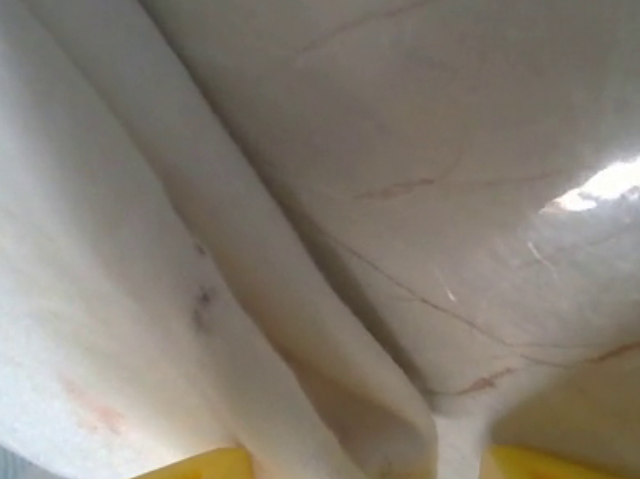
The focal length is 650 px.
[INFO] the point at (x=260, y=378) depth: 3.2 in
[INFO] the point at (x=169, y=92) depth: 2.7 in
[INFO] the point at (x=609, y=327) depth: 2.5 in
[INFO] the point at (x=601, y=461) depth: 3.1 in
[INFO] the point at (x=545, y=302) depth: 2.6 in
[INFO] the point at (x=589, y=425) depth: 3.0 in
